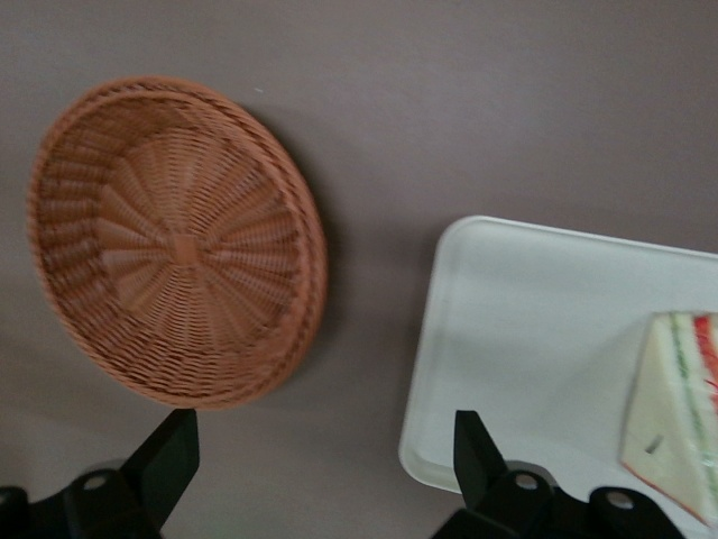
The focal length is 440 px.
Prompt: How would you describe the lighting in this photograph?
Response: The lighting is rather dim and soft, with diffuse shadows beside the objects.

Prompt: From this vantage point, how far off is the basket at pixel x=169, y=241? Give it in centimeters. Round it.
Response: 42 cm

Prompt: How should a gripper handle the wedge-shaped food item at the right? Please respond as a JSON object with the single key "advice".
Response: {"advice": "Grasp it gently with light, even pressure so that it is not crushed and its layers do not separate."}

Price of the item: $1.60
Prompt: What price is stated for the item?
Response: $1.60

Prompt: How far is it from the sandwich at pixel x=674, y=416 over to the basket at pixel x=169, y=241? Give it in centimeters. Round it.
Response: 48 cm

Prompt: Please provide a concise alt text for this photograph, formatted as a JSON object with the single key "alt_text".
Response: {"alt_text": "A round brown woven basket beside a white tray holding a wedge-shaped sandwich, with black gripper fingers at the bottom edge."}

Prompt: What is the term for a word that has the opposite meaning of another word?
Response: An antonym

Prompt: how about the spot at x=402, y=202, is it farther than 60 cm from the camera
Reply YES or NO.
Response: NO

